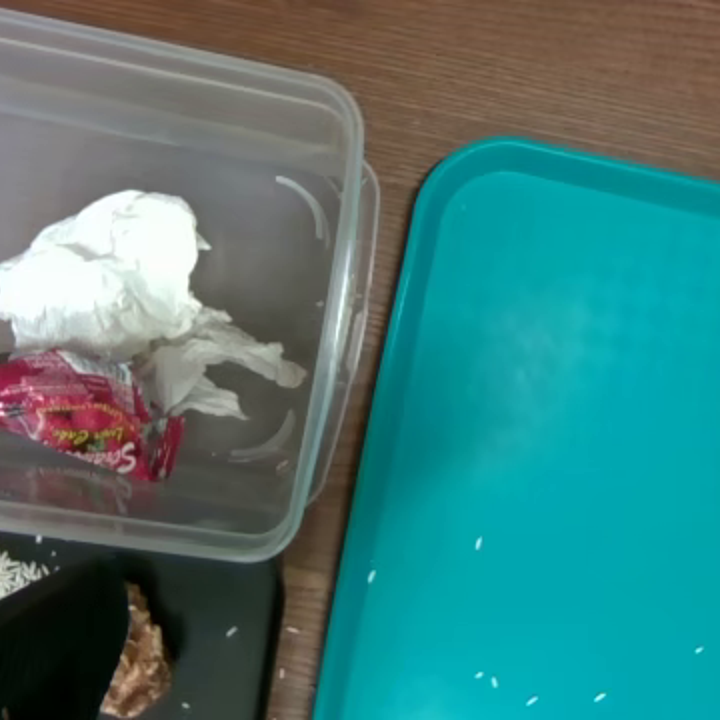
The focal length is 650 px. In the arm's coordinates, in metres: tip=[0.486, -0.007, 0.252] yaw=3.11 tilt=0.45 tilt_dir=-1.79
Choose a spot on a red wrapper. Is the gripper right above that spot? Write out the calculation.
Red wrapper: at (61, 399)
Going straight down, the gripper lands at: (390, 418)
Offset right in the image ≈ -0.147 m
Offset up in the image ≈ 0.011 m
Image right, in the arm's axes = (cos(yaw), sin(yaw)) = (cos(3.11), sin(3.11)) = (-1.000, 0.032)
Image up, in the arm's axes = (-sin(yaw), cos(yaw)) = (-0.032, -1.000)
Move = offset right * image right + offset up * image up = -0.147 * (-1.000, 0.032) + 0.011 * (-0.032, -1.000) = (0.147, -0.016) m
Target = tip + move = (0.486, -0.007) + (0.147, -0.016) = (0.633, -0.023) m
Distance to move = sqrt(0.147^2 + (-0.016)^2) = 0.148 m
Lined up (within 0.02 m)? 0.148 >= 0.02, so no
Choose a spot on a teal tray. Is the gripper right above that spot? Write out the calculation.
Teal tray: at (673, 337)
Going straight down, the gripper lands at: (390, 418)
Offset right in the image ≈ 0.155 m
Offset up in the image ≈ 0.046 m
Image right, in the arm's axes = (cos(yaw), sin(yaw)) = (cos(3.11), sin(3.11)) = (-1.000, 0.032)
Image up, in the arm's axes = (-sin(yaw), cos(yaw)) = (-0.032, -1.000)
Move = offset right * image right + offset up * image up = 0.155 * (-1.000, 0.032) + 0.046 * (-0.032, -1.000) = (-0.156, -0.041) m
Target = tip + move = (0.486, -0.007) + (-0.156, -0.041) = (0.330, -0.048) m
Distance to move = sqrt((-0.156)^2 + (-0.041)^2) = 0.161 m
Lined up (within 0.02 m)? 0.161 >= 0.02, so no
